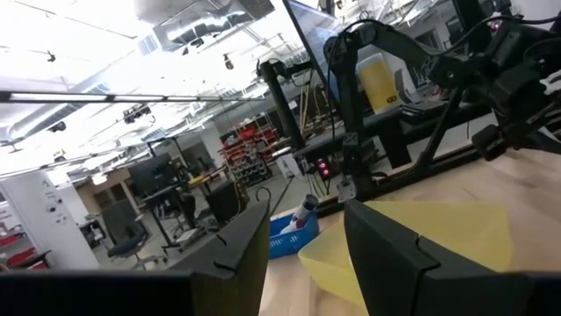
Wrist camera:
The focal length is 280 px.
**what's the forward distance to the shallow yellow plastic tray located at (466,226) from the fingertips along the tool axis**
25.2 cm

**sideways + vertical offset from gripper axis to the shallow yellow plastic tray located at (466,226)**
25.3 cm to the right and 17.2 cm down

